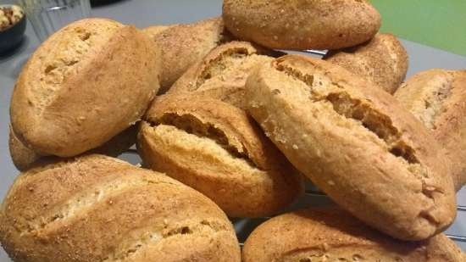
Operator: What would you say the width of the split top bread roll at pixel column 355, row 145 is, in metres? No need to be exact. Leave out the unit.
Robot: 0.06
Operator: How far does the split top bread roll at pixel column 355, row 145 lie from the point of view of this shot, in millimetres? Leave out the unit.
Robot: 443
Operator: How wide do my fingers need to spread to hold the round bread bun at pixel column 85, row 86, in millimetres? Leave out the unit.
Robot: 67
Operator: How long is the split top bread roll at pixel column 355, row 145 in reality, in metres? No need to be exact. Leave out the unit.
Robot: 0.13
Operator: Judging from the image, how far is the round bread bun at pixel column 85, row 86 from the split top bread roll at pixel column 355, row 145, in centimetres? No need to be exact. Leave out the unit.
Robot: 15
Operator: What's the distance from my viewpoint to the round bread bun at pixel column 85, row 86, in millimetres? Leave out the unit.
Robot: 472
